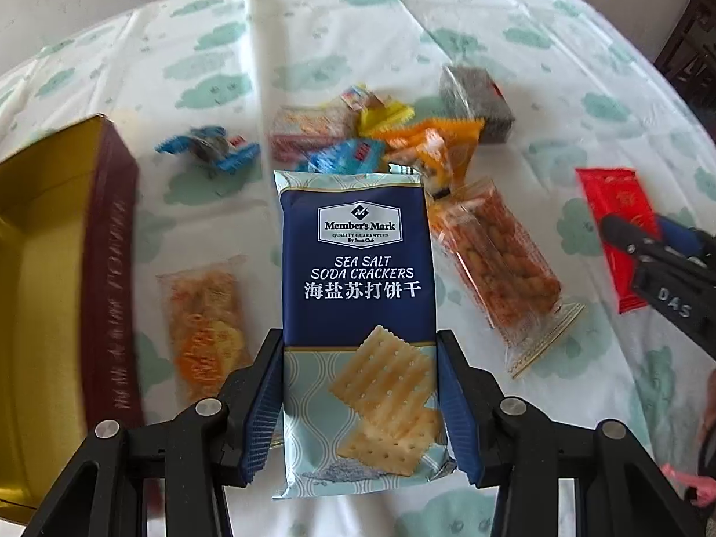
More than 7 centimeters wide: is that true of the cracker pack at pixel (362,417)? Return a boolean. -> False
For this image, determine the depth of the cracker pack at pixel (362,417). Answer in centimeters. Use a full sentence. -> From the viewpoint of this photo, the cracker pack at pixel (362,417) is 10.0 centimeters away.
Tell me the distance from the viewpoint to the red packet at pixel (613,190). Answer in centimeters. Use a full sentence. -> The camera sees the red packet at pixel (613,190) at a depth of 20.5 centimeters.
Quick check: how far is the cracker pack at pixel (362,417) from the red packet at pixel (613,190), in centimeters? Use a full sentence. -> The segment joining the cracker pack at pixel (362,417) and the red packet at pixel (613,190) has a length of 22.6 centimeters.
